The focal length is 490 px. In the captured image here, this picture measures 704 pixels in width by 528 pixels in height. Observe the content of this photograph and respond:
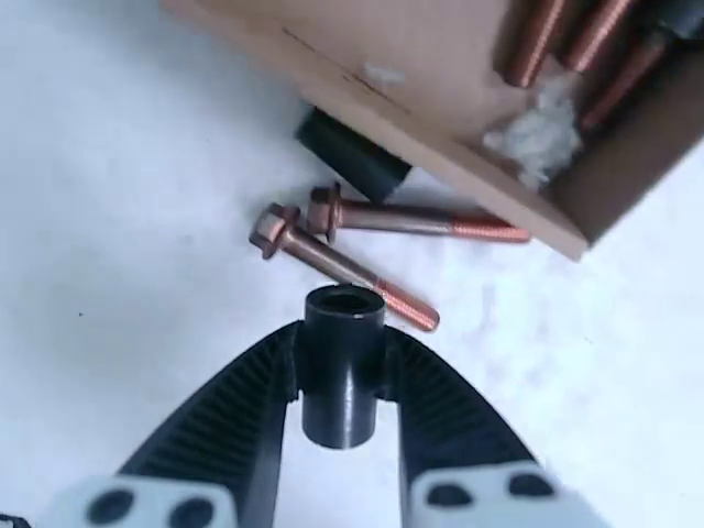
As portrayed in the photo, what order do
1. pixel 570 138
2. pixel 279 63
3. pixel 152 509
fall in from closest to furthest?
pixel 152 509
pixel 279 63
pixel 570 138

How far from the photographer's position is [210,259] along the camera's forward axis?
0.180m

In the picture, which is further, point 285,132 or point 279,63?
point 285,132

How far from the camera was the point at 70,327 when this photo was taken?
0.195m

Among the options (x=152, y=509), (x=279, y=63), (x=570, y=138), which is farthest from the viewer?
(x=570, y=138)

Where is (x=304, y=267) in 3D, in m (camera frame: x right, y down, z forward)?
(-0.021, 0.001, 0.180)

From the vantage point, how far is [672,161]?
0.124 meters

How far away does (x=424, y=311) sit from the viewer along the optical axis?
177mm

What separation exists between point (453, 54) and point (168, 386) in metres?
0.167

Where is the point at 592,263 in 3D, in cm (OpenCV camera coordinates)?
(8.2, 0.0, 17.7)

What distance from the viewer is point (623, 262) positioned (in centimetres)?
17.6

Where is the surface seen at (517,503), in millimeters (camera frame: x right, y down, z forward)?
(23, 35, 72)

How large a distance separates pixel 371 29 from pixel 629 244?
11.3 cm

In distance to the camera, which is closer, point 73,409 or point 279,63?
point 279,63

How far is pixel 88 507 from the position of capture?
0.070 metres

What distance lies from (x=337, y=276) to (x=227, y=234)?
42 millimetres

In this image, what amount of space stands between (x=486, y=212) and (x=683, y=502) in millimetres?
181

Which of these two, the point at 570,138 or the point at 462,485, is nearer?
the point at 462,485

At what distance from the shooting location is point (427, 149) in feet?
0.400

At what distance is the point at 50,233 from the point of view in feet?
0.583

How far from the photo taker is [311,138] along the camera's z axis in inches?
5.90

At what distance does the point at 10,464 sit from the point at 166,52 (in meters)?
0.206

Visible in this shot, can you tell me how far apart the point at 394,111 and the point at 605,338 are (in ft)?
0.397
